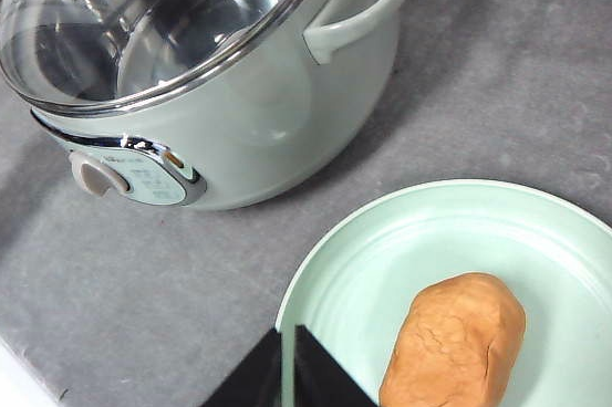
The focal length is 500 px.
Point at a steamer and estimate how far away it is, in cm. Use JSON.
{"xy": [200, 83], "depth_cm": 24.2}
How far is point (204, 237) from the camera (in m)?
0.369
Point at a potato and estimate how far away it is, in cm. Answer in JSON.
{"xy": [454, 359], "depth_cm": 22.2}
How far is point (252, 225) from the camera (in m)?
0.358
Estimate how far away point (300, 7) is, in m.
0.240
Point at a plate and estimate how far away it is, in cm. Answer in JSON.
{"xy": [387, 260], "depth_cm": 30.6}
